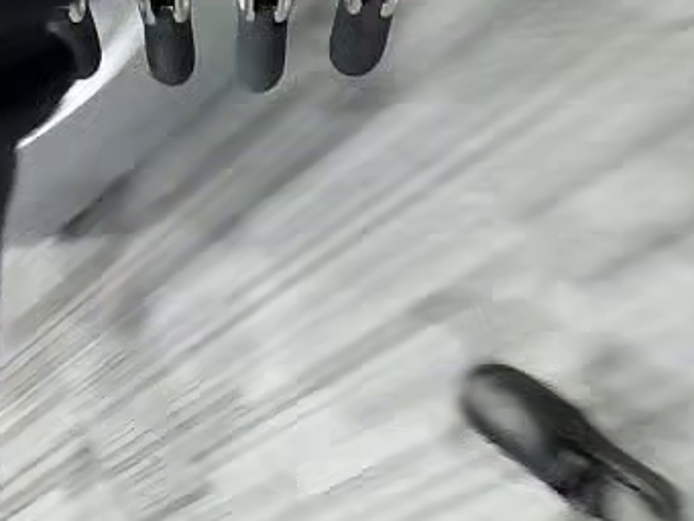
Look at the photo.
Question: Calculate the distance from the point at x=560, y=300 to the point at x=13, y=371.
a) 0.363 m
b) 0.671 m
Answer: b

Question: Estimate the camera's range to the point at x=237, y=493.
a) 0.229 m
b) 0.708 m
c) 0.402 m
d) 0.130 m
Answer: b

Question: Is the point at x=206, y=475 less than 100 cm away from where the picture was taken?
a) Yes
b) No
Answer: a

